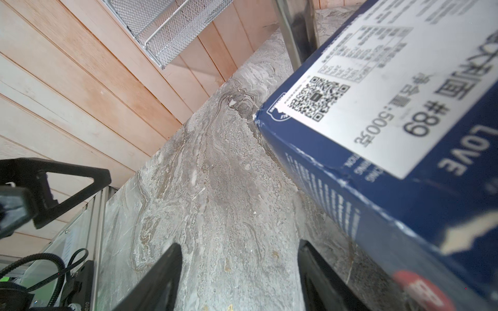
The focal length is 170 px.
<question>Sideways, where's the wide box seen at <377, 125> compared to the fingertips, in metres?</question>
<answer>right by 0.056 metres</answer>
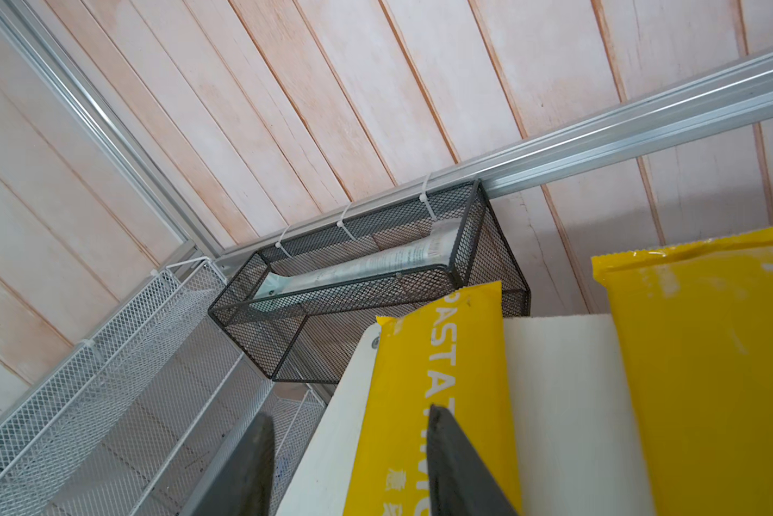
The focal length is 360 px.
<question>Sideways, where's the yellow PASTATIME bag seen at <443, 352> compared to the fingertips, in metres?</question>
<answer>right by 0.056 metres</answer>
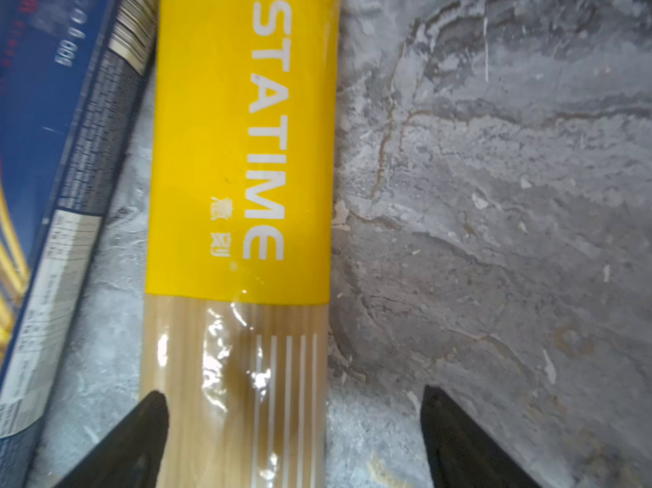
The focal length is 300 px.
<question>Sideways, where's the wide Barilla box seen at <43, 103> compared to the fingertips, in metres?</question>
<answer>left by 0.099 metres</answer>
